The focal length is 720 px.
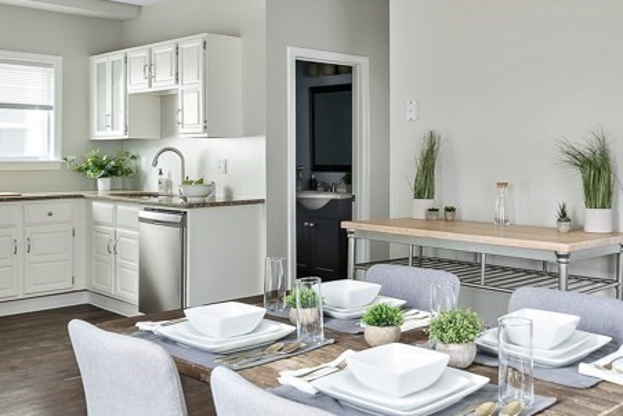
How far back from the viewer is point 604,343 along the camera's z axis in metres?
1.81

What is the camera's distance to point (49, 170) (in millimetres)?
6525

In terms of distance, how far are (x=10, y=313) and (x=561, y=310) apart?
4893 mm

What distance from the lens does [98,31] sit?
675 centimetres

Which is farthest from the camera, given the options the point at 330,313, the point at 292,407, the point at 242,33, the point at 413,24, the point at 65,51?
the point at 65,51

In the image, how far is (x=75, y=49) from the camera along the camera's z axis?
6.62 m

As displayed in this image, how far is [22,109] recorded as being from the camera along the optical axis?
637cm

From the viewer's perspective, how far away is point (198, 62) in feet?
17.9

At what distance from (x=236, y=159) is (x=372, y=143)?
1.15 m

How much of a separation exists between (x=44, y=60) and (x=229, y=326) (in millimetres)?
5131

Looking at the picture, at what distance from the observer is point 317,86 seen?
624cm

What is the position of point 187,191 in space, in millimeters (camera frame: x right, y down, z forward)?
(-915, -133, 5598)

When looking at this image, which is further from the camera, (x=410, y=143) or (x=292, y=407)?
(x=410, y=143)

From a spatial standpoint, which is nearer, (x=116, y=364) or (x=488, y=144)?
(x=116, y=364)

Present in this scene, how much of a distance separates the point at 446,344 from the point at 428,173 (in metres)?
2.80

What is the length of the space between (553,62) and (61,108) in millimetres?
4438

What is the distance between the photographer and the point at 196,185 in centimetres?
558

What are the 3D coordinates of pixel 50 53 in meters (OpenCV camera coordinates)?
(-2.21, -1.34, 6.48)

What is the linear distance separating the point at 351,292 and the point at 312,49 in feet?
12.1

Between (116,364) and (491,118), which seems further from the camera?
(491,118)

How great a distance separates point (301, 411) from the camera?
1136mm

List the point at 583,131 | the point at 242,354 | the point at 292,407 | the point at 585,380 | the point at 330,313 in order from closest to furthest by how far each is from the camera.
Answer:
the point at 292,407
the point at 585,380
the point at 242,354
the point at 330,313
the point at 583,131

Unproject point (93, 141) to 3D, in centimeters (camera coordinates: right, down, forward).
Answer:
(-194, -61, 680)
